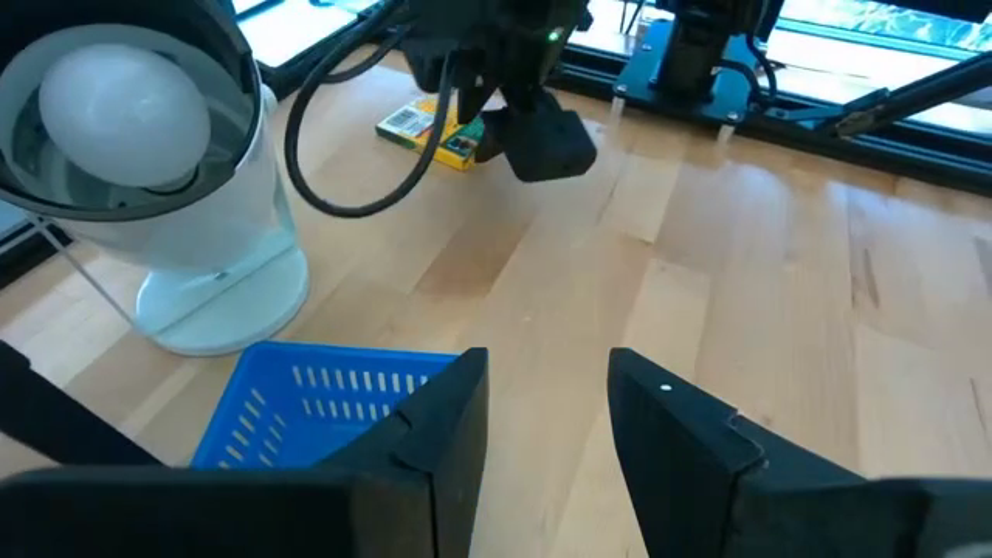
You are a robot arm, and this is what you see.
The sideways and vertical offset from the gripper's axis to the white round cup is 6.3 inches left and 1.4 inches up.
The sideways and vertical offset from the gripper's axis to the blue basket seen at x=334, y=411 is 3.9 inches left and 3.9 inches down.
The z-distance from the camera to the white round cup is 8.2 inches.
